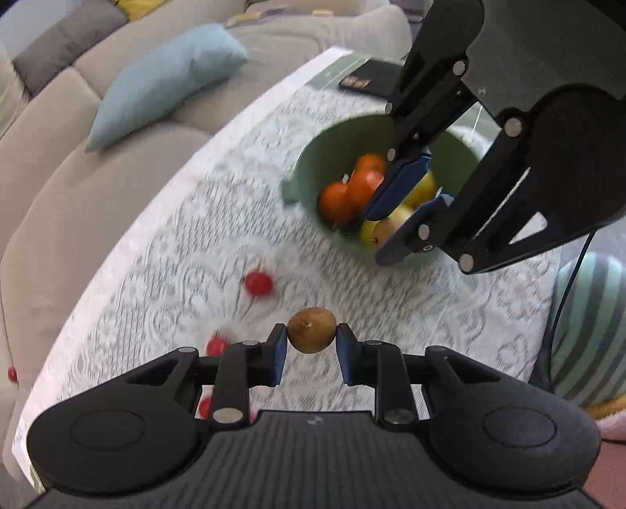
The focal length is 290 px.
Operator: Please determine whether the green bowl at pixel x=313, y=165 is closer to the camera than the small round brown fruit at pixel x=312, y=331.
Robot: No
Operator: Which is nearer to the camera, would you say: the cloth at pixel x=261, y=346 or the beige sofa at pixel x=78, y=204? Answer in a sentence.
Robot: Of the cloth at pixel x=261, y=346 and the beige sofa at pixel x=78, y=204, the shallower in depth is the cloth.
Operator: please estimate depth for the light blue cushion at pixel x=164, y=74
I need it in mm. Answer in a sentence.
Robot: The light blue cushion at pixel x=164, y=74 has a depth from the camera of 497 millimeters.
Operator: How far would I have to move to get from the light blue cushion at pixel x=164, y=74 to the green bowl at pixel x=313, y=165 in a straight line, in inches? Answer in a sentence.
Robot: As the crow flies, the light blue cushion at pixel x=164, y=74 to the green bowl at pixel x=313, y=165 is 19.7 inches.
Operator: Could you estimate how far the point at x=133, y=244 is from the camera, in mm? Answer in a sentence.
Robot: The estimated depth of the point at x=133, y=244 from the camera is 397 millimeters.
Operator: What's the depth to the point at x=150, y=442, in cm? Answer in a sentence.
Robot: In this image, the depth of the point at x=150, y=442 is roughly 4.3 centimeters.
